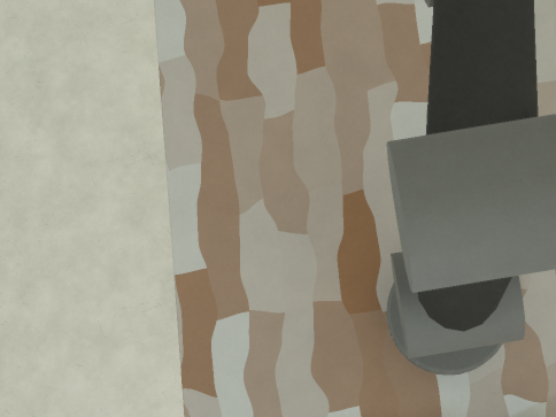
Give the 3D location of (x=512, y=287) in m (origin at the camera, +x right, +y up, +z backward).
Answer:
(0.230, -0.078, -0.978)

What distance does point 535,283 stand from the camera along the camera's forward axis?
1189 mm

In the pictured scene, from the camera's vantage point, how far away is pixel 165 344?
215.0 centimetres

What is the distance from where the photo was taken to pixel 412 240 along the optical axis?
2.183ft

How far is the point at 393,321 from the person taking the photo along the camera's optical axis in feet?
3.816

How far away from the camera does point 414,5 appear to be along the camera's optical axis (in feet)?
4.205

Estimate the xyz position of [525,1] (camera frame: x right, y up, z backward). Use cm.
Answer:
(19.9, 16.7, -80.6)

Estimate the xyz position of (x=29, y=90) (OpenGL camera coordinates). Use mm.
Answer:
(-551, 263, -2307)

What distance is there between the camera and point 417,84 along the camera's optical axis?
125.8 cm

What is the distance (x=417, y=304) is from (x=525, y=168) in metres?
0.347

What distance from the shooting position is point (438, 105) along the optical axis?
0.745 meters

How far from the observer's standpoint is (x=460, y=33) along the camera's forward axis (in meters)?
0.773

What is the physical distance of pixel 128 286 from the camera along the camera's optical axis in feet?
7.171
